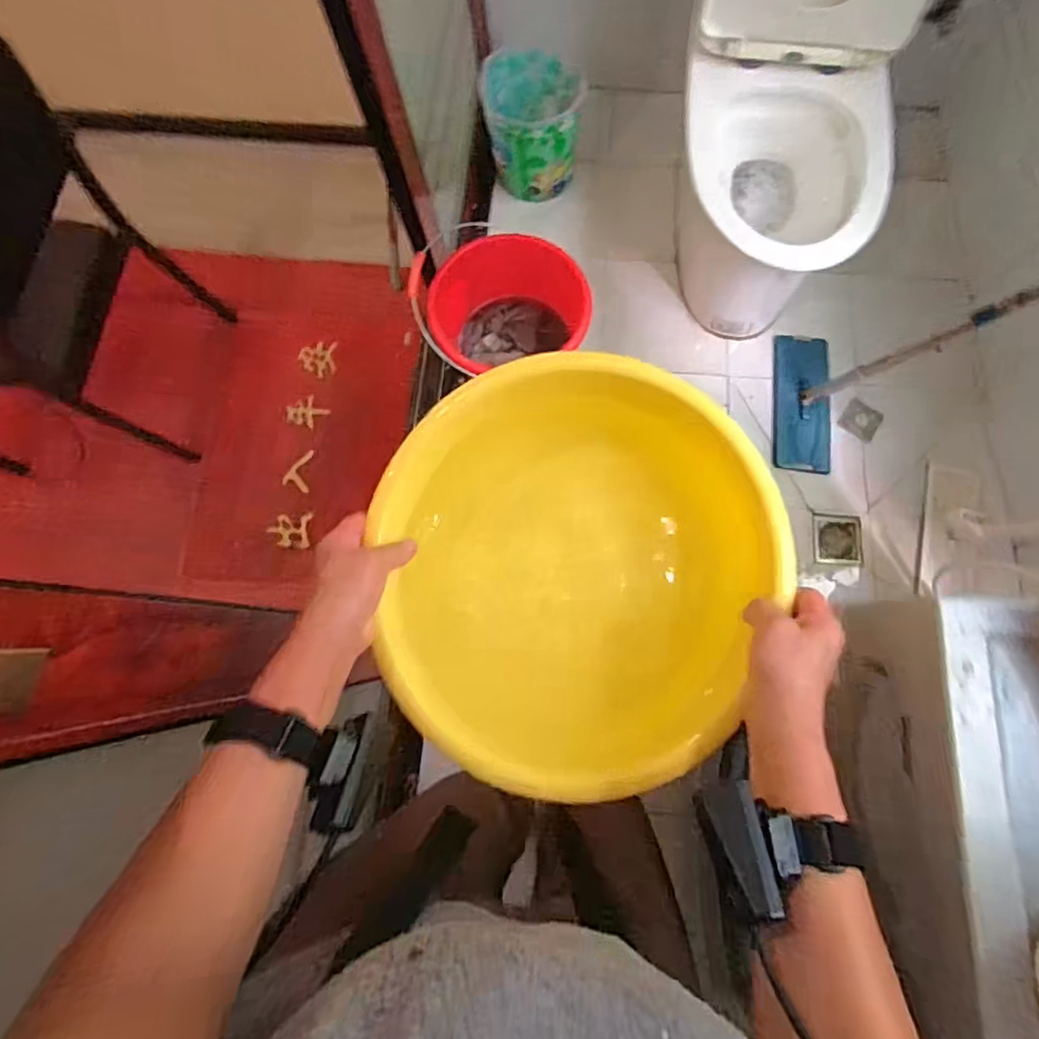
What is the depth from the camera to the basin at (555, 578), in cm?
52.8
